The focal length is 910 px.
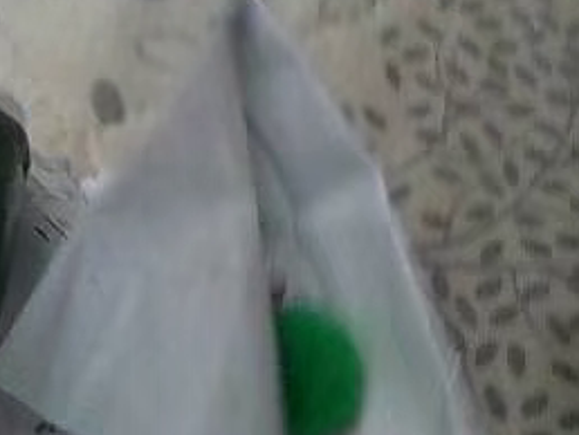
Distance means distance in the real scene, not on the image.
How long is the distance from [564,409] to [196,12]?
89mm

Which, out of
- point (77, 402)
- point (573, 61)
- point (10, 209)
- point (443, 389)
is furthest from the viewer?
point (573, 61)

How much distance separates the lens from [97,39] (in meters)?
0.156

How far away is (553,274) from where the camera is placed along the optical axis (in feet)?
0.509

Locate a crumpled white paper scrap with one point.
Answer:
(182, 339)

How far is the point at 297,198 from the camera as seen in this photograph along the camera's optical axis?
147 mm

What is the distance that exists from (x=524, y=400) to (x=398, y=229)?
0.104ft

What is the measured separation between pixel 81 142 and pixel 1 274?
0.187 ft

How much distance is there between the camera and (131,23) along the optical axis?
0.519 feet

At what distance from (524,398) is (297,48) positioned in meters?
0.068

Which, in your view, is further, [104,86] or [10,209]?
[104,86]

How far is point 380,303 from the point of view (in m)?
0.146

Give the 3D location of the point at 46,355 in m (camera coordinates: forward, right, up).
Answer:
(0.118, -0.031, -0.017)

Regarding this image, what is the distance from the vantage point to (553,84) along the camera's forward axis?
0.556 ft

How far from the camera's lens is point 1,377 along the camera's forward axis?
11.8 centimetres

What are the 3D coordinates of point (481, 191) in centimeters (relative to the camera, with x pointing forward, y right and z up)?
(15.8, 3.2, 0.5)

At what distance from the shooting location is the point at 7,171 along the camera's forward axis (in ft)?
0.313

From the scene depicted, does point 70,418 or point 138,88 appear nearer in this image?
point 70,418
